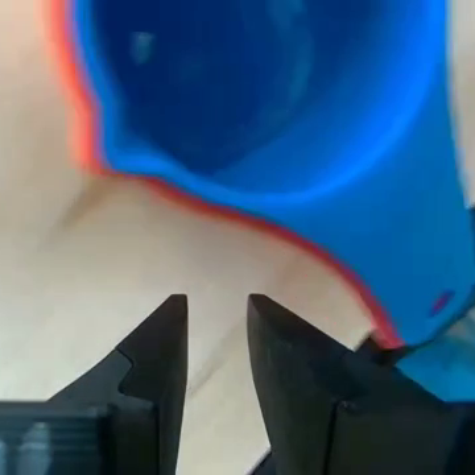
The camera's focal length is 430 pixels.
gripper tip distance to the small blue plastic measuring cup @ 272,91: 2.8 inches
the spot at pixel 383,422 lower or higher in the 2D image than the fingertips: lower
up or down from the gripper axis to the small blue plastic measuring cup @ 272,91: up
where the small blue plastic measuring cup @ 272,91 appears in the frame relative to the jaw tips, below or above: above
